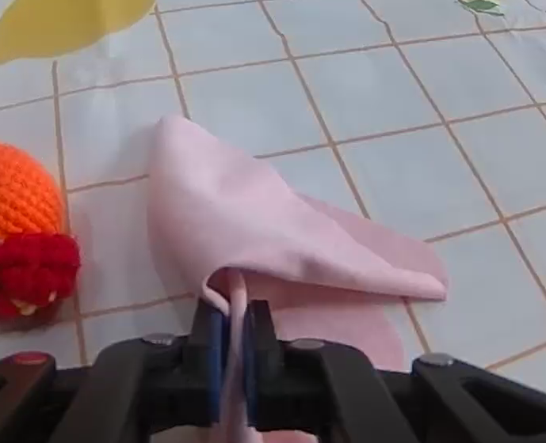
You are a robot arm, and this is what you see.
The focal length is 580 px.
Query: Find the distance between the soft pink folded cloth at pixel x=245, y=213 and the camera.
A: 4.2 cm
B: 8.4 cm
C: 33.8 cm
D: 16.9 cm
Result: D
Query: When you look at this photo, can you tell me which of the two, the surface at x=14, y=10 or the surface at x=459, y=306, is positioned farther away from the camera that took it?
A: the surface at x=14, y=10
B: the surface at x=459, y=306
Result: A
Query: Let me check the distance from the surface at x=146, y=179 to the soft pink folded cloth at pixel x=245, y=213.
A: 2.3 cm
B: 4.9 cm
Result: B
